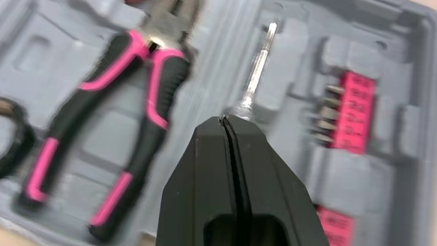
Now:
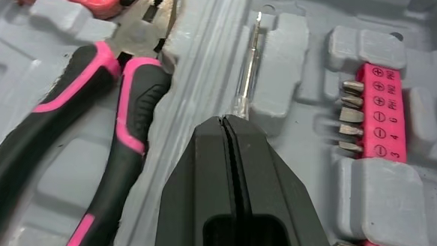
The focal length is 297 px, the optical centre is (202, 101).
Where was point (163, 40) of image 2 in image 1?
[186, 33]
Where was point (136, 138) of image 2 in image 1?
[162, 117]
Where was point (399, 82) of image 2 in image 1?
[372, 90]
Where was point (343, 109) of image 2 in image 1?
[325, 107]
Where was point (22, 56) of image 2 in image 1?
[63, 34]
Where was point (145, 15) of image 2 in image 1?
[171, 8]
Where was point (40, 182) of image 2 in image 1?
[84, 144]
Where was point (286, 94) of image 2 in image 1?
[282, 91]
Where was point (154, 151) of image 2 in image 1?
[176, 128]
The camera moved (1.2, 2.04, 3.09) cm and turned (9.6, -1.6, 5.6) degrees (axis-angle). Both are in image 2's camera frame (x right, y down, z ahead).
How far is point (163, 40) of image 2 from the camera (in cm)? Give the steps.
Same point in image 1: (186, 33)
Lens distortion: small
With the camera's turn undone = (186, 33) rotated by (-9.6, 1.6, -5.6) degrees = (191, 85)
Shift in y = 85 - 40 = 45 px
Pixels from centre = 85 - 101 = -16 px
Depth = (focal length * move down - pixels from centre * move ahead) / shift = (297 * 2.04 - (-16) * 3.09) / 45 = (605.88 - (-49.44)) / 45 = 655.32 / 45 = 14.6 cm
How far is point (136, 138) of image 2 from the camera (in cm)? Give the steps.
Same point in image 1: (162, 117)
Lens distortion: small
With the camera's turn undone = (162, 117) rotated by (-9.6, 1.6, -5.6) degrees = (174, 171)
Shift in x = 174 - 136 = 38 px
Pixels from centre = 174 - 202 = -28 px
Depth = (focal length * move right - pixels from centre * move ahead) / shift = (297 * 1.2 - (-28) * 3.09) / 38 = (356.4 - (-86.52)) / 38 = 442.92 / 38 = 11.7 cm
